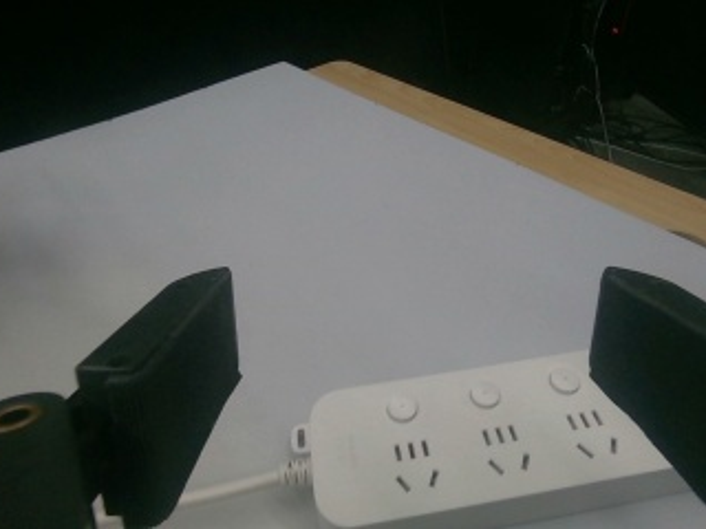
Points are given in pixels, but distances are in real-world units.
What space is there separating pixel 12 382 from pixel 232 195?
22.1 cm

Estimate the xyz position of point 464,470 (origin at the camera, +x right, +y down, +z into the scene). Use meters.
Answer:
(0.049, 0.091, 0.209)

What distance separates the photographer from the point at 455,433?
22.2cm

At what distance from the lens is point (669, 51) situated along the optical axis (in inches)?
60.17

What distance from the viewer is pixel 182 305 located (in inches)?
3.10

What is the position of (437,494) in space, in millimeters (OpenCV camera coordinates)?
(36, 98, 202)

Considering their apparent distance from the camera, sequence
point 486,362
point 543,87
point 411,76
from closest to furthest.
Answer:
point 486,362
point 411,76
point 543,87

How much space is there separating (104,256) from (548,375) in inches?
13.16

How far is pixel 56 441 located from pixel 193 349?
0.082 ft

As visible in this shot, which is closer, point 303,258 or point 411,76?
point 303,258

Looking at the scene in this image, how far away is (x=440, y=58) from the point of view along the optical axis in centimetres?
141.2

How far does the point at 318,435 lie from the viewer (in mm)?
226

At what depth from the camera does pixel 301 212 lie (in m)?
0.41

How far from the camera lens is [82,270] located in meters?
0.37

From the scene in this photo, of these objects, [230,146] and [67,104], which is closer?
[230,146]

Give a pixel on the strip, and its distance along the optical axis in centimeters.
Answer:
(482, 441), 21.8 centimeters

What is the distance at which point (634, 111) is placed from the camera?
187.7 centimetres

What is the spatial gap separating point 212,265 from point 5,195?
25.1 cm
